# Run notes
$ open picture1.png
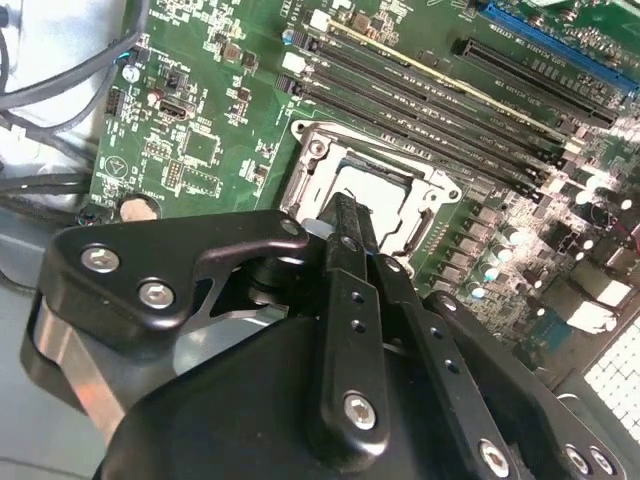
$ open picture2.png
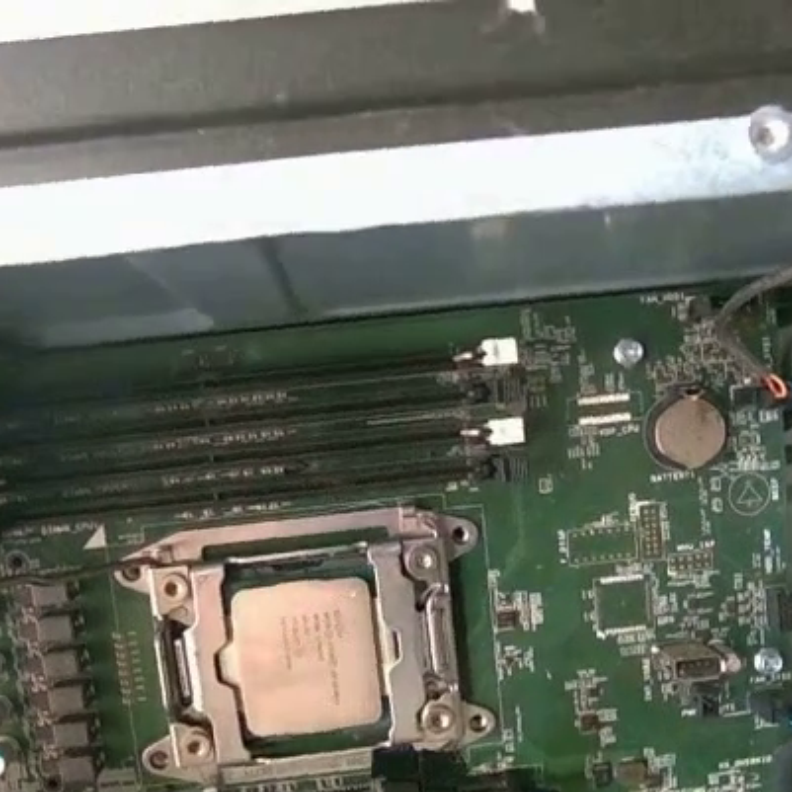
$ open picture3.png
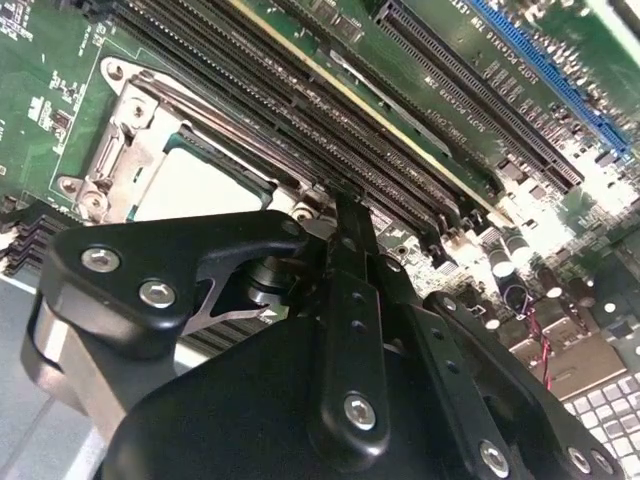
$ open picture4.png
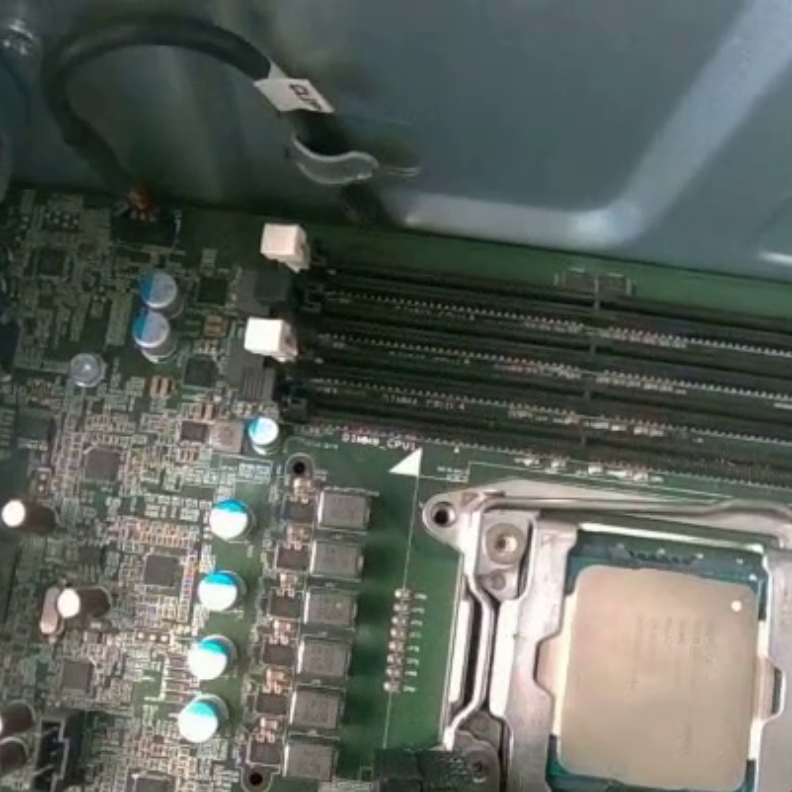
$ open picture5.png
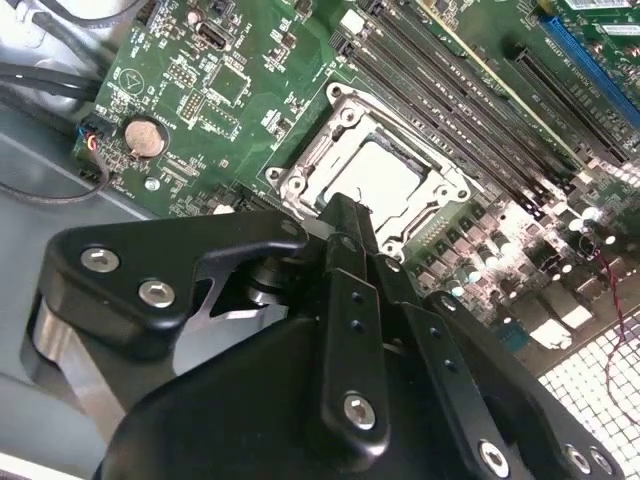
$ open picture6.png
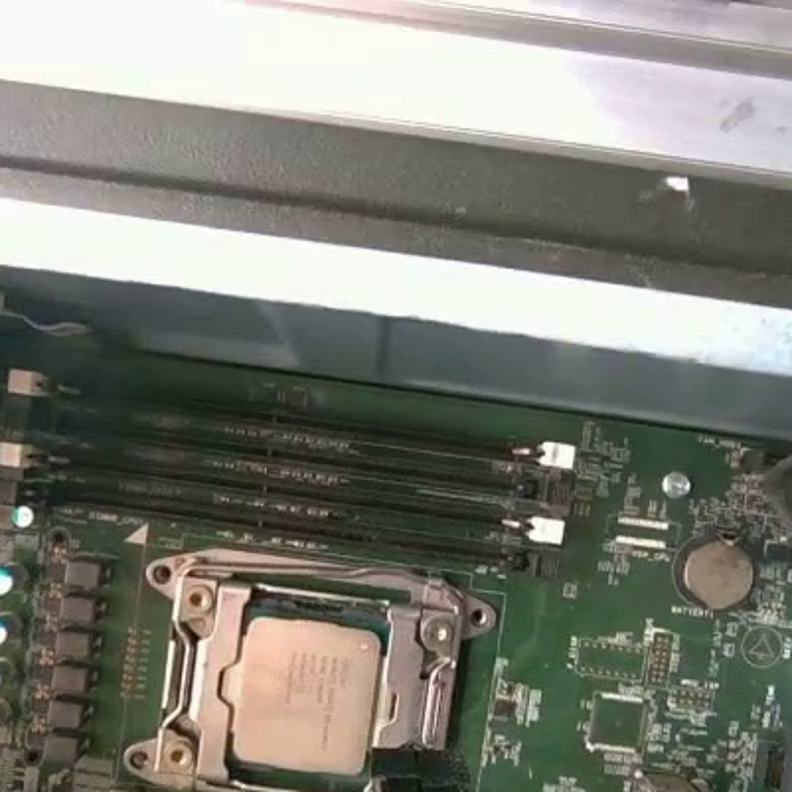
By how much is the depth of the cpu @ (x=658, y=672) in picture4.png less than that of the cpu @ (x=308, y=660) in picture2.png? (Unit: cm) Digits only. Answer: 5.9
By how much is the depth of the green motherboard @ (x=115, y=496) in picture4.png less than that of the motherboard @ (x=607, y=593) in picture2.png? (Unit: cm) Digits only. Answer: 5.8
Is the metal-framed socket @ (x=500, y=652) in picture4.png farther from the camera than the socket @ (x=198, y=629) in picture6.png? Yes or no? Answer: no
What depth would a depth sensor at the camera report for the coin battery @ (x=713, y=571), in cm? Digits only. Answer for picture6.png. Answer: 22.7
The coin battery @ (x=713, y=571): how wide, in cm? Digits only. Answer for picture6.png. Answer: 2.2
